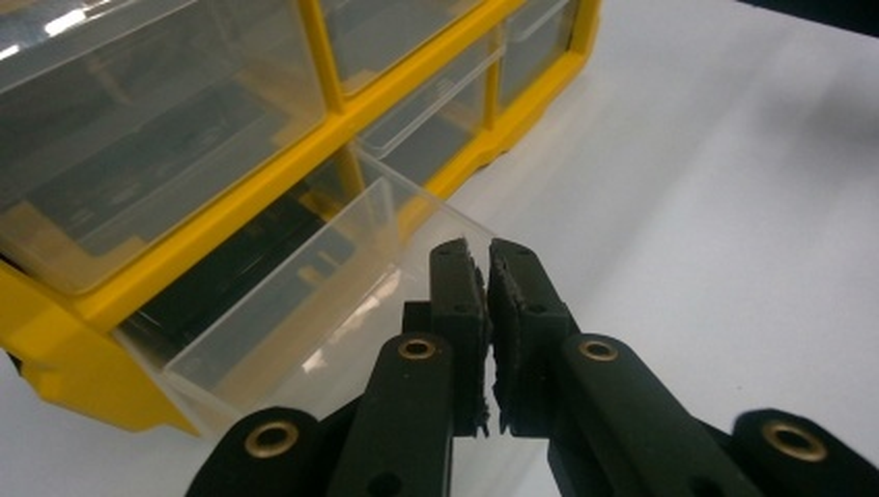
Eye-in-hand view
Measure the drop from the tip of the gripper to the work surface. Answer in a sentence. The tool tip's height over the work surface is 5.9 inches.
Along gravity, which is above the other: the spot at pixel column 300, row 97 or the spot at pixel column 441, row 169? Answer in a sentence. The one that's higher is the spot at pixel column 300, row 97.
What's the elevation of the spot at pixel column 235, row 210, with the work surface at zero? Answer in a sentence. Relative to the work surface, the height of the spot at pixel column 235, row 210 is 4.7 inches.
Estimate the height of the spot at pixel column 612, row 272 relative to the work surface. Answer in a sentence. Relative to the work surface, the height of the spot at pixel column 612, row 272 is 0.0 inches.
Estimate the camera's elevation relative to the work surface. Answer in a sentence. The camera is 9.8 inches above the work surface.
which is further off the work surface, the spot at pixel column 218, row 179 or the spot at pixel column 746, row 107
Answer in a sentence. Of the spot at pixel column 218, row 179 and the spot at pixel column 746, row 107, the spot at pixel column 218, row 179 is higher.
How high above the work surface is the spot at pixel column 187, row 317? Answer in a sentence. Relative to the work surface, the height of the spot at pixel column 187, row 317 is 1.3 inches.
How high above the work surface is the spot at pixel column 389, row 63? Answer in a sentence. Relative to the work surface, the height of the spot at pixel column 389, row 63 is 5.0 inches.
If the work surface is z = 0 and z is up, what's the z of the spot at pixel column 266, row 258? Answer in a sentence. Measured up from the work surface, the spot at pixel column 266, row 258 is at 0.9 inches.
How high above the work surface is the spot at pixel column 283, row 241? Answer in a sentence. Measured up from the work surface, the spot at pixel column 283, row 241 is at 0.9 inches.
